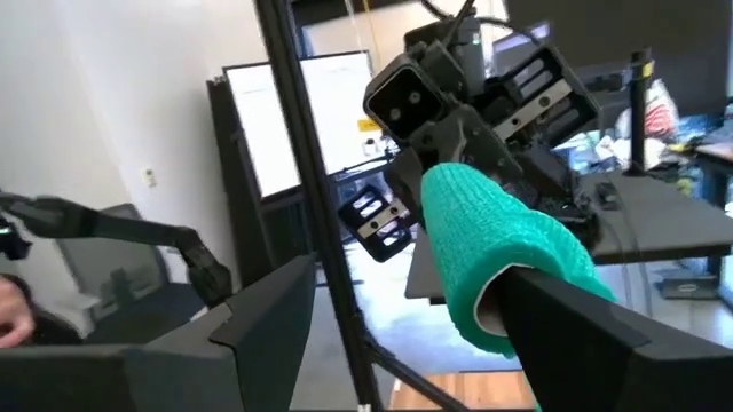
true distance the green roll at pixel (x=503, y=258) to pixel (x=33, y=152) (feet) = 10.5
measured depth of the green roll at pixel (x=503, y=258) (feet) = 0.3
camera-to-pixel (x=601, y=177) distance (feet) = 4.0
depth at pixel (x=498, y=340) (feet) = 0.3
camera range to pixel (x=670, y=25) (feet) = 8.6
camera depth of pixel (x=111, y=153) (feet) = 7.7
